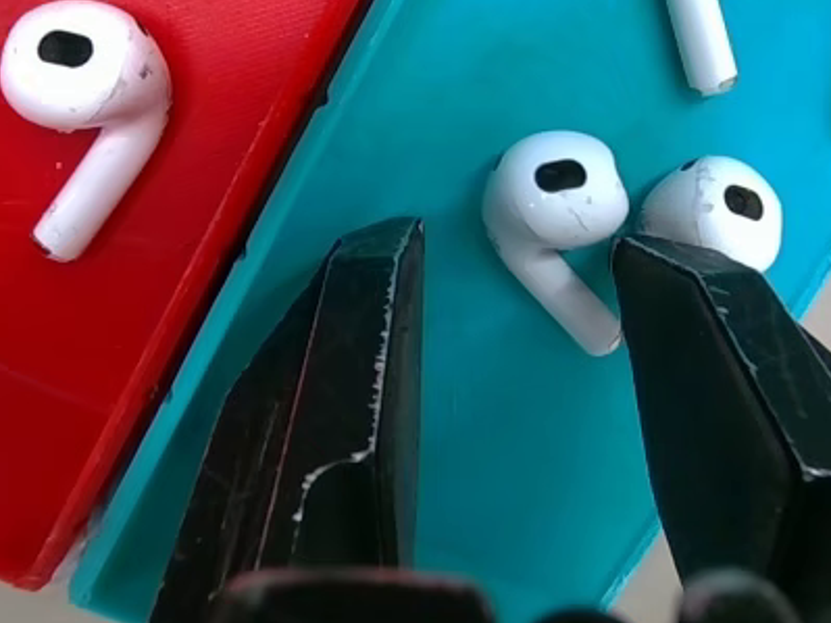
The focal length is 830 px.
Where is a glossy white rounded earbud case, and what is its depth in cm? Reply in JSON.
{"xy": [84, 67], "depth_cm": 8.6}
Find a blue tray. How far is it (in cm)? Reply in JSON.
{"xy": [513, 26], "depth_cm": 10.2}
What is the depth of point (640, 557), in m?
0.11
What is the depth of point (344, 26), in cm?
8.7
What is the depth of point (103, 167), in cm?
9.4
